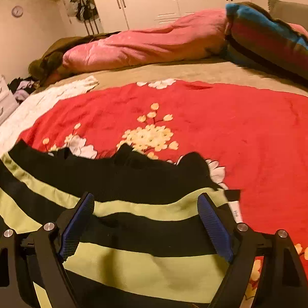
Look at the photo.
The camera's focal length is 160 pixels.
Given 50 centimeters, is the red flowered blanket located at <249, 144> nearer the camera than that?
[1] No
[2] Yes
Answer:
2
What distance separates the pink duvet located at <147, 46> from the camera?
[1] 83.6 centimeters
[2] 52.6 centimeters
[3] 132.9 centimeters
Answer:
2
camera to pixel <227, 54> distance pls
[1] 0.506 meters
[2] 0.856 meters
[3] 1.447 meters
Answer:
1
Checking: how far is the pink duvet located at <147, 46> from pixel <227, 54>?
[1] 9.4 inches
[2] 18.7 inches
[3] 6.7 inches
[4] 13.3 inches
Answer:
4
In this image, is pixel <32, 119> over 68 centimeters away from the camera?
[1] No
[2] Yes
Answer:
1
